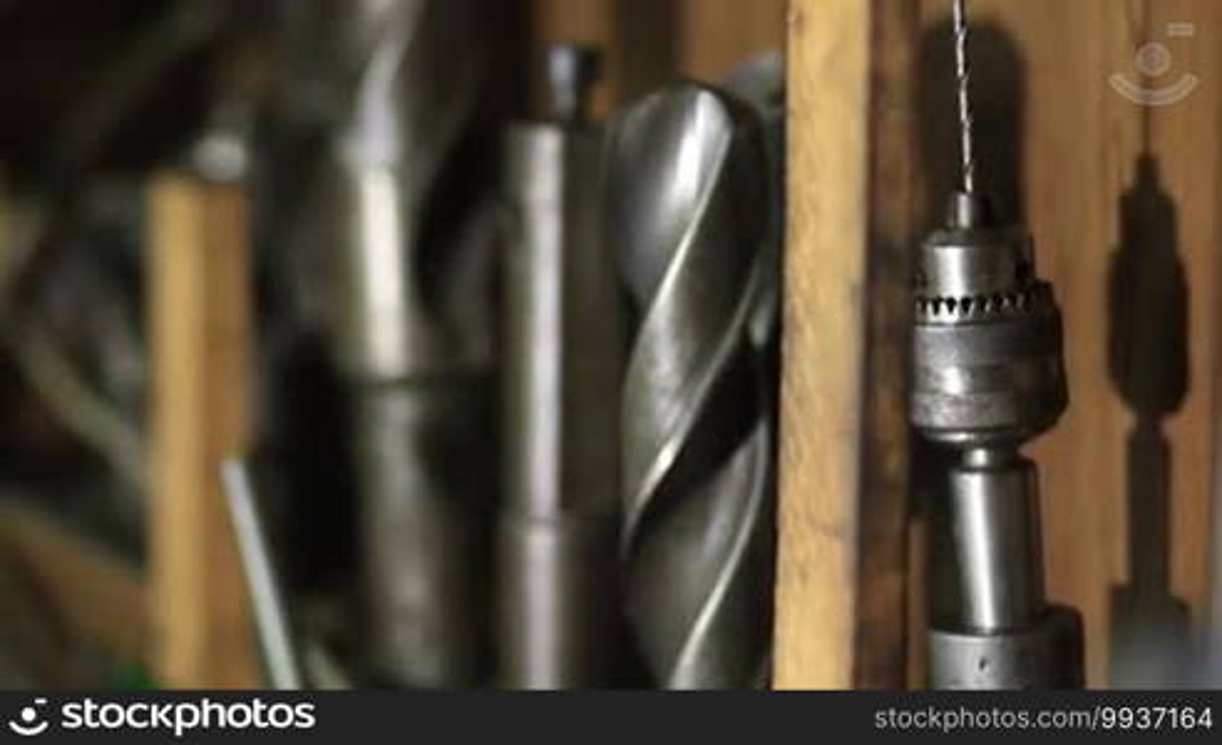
What is the distance between the camera and the wooden post at <199, 428>?
Approx. 113.1 centimeters
Say the depth of the drill chuck at <987, 438>.
Approx. 80.7 centimeters
please estimate depth for the spiral flute cutter at <694, 383>
Approx. 87.7 centimeters
How far back from the lens is the blurred metal tool at <562, 398>?
Approx. 100.3 centimeters
